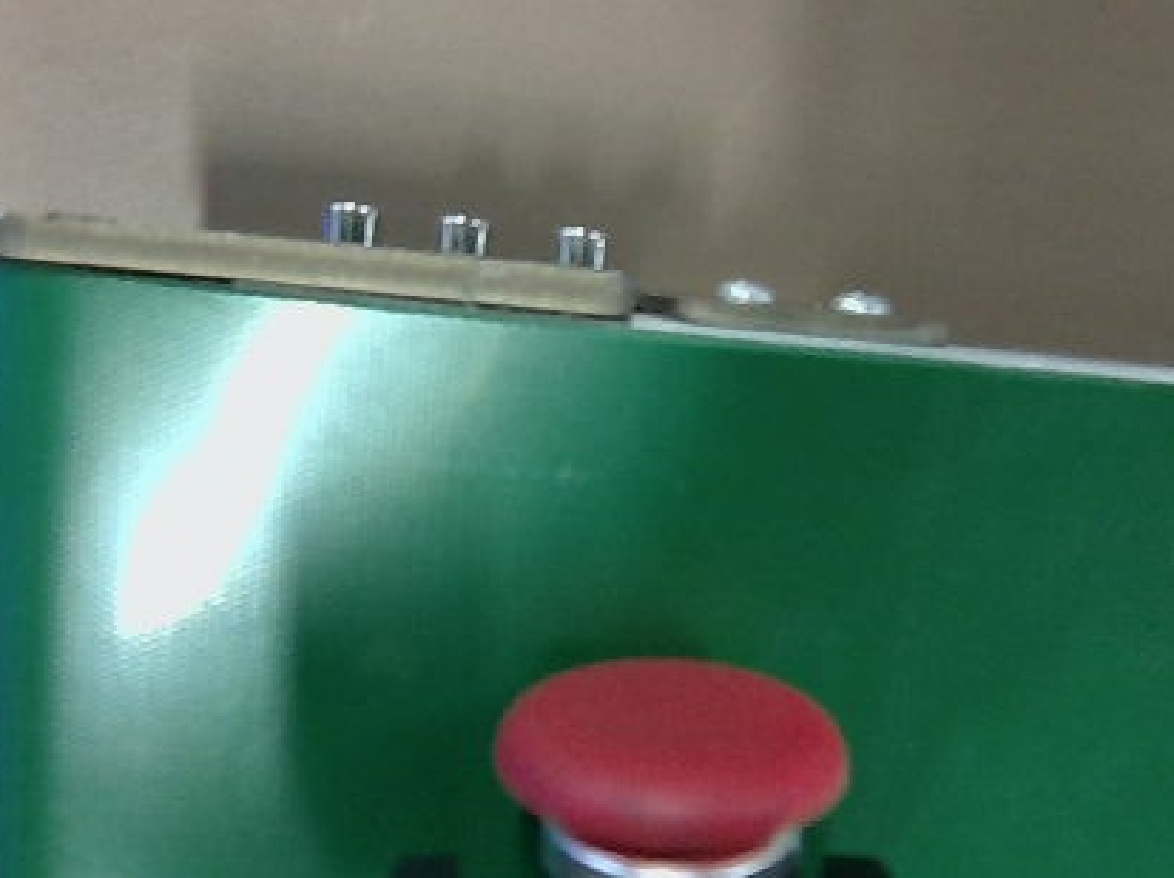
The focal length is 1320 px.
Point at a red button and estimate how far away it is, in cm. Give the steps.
Pixel: (692, 762)
Opposite edges: (496, 760), (848, 760)
Apparent size = 848 - 496 = 352 px
Actual size ≈ 3.9 cm
Distance from the camera = focal length × actual size / apparent size = 1320 × 3.9 / 352 = 14.6 cm
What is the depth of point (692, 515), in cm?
16.5
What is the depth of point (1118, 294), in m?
0.229
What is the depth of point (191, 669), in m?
0.167
